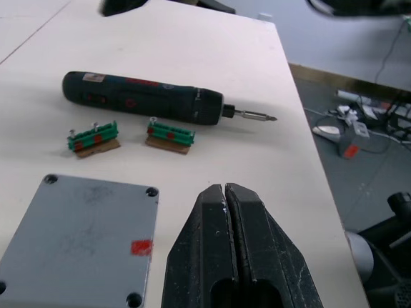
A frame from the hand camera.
[request] Estimate the lid near x=81, y=243's real width, not how big it looks in the image. No need to be exact. Don't use digits.
[reply] Seven centimetres.
